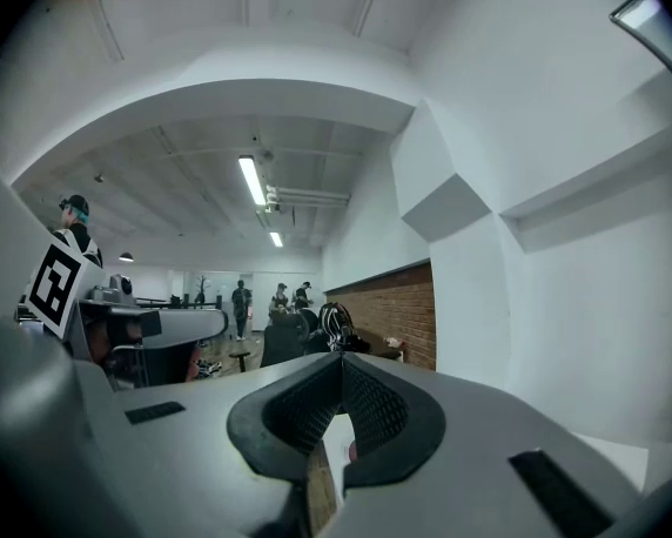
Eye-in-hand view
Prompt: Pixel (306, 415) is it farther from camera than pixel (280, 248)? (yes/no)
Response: No

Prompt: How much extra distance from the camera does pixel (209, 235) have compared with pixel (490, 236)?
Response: Roughly 4.10 meters

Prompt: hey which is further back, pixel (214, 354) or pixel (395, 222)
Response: Pixel (214, 354)

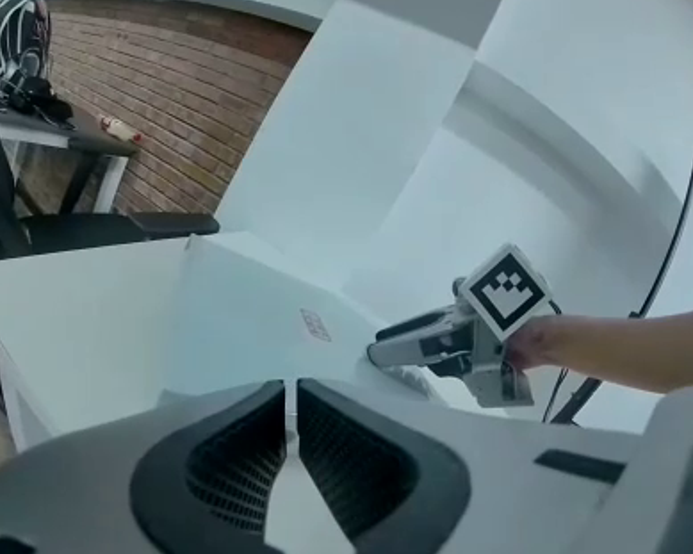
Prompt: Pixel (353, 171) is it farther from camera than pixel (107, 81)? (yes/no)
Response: No

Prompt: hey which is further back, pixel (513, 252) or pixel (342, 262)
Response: Pixel (342, 262)

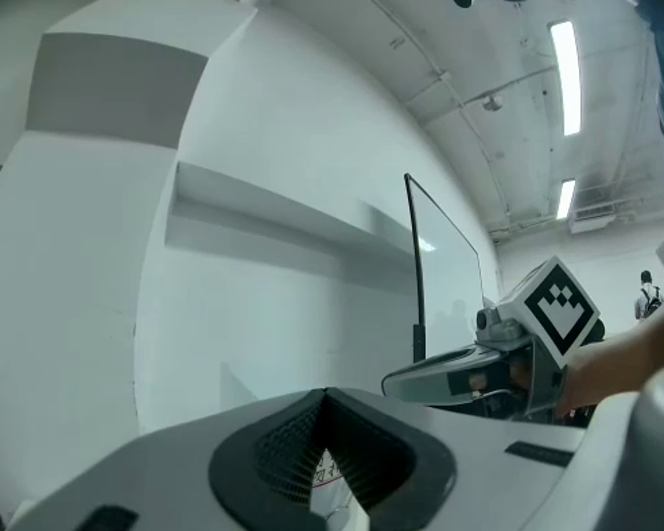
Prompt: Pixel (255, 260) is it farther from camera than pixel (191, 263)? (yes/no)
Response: Yes

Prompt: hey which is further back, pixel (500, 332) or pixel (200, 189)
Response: Pixel (200, 189)

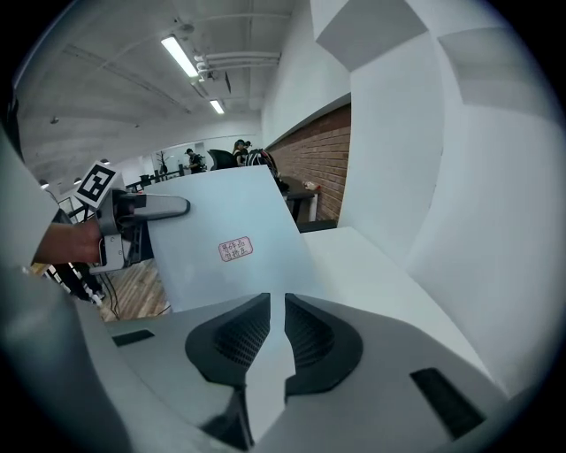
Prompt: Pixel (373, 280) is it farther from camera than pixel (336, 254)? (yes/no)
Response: No

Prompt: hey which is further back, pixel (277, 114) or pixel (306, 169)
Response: Pixel (277, 114)

